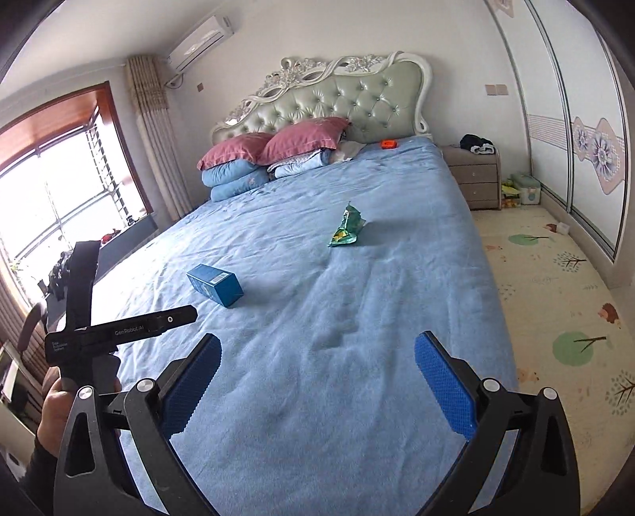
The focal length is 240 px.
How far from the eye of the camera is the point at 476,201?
1.385 meters

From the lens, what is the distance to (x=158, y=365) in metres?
0.318

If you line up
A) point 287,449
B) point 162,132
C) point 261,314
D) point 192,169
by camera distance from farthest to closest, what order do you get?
point 192,169
point 162,132
point 261,314
point 287,449

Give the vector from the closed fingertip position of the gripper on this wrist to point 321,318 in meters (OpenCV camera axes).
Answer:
(0.005, 0.031, 0.185)

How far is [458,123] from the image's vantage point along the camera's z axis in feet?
4.582

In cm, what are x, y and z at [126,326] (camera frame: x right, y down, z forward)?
(-15.4, 4.8, 14.9)

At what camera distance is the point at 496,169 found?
3.918 feet

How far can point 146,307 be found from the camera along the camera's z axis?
535mm

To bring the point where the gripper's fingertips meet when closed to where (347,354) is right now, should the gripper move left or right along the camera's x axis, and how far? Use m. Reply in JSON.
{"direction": "right", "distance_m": 0.032}

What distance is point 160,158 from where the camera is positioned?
1.879 m

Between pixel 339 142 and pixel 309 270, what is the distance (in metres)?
1.429

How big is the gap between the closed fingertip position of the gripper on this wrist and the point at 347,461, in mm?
123

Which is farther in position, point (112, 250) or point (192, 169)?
point (192, 169)

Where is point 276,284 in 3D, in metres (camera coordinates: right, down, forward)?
(-0.070, 0.030, 0.422)

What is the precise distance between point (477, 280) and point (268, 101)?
218.1 centimetres

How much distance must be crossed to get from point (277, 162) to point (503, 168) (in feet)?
5.912

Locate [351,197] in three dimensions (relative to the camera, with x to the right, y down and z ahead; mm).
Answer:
(105, -211, 715)

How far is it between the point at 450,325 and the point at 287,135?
5.348 ft

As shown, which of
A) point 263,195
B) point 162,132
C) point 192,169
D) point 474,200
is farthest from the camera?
point 192,169

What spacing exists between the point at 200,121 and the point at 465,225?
2.791m

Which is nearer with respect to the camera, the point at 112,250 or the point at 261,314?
the point at 261,314

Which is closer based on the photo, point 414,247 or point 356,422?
point 356,422

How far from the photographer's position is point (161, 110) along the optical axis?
179.8 centimetres

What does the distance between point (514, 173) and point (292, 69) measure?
2017 millimetres

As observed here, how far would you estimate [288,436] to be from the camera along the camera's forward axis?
0.182 metres

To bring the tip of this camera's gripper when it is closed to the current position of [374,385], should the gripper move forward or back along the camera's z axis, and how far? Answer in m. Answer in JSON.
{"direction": "forward", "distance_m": 0.080}

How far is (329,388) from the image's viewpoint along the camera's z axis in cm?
22.0
